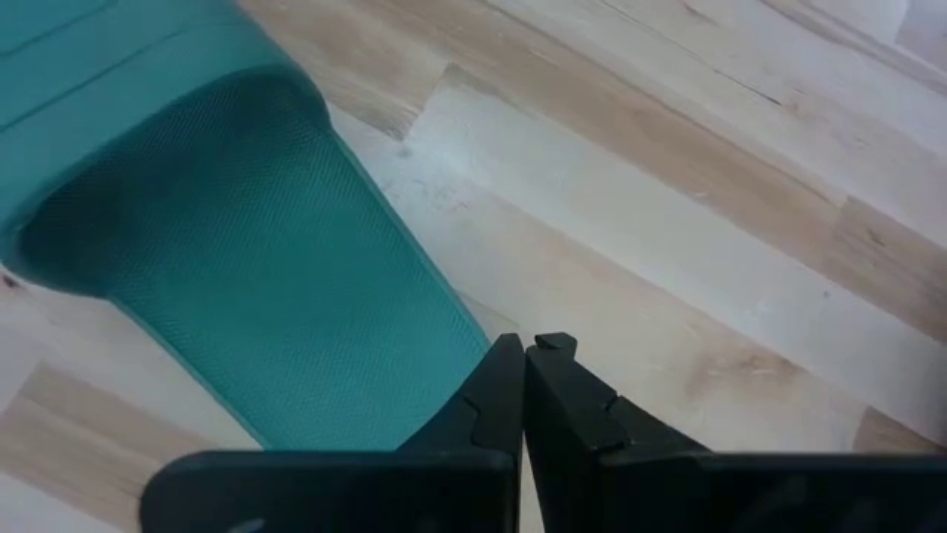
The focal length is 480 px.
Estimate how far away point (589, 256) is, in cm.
20.8
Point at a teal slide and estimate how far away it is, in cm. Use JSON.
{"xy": [196, 209], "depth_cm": 16.3}
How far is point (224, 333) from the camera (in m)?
0.163
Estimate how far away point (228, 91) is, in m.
0.142
